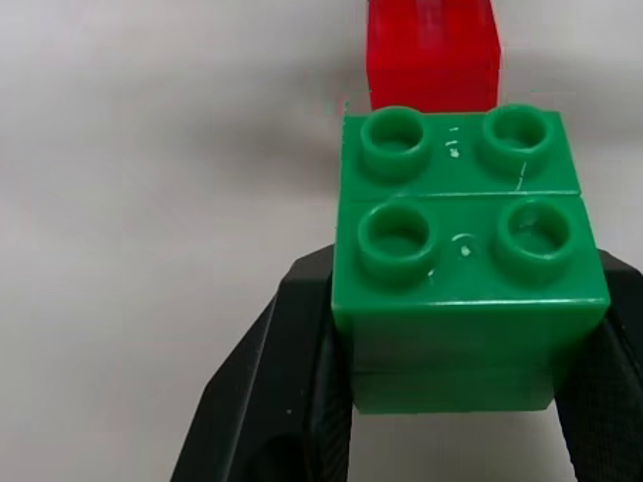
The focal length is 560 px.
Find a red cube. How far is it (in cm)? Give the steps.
Location: (433, 54)
Endpoints: (366, 43), (498, 43)
Apparent size = 498 - 366 = 132 px
True size ≈ 3.1 cm
Depth = focal length * true size / apparent size = 560 * 3.1 / 132 = 13.2 cm
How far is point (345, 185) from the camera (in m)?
0.080
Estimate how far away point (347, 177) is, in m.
0.080
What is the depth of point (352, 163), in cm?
8.2
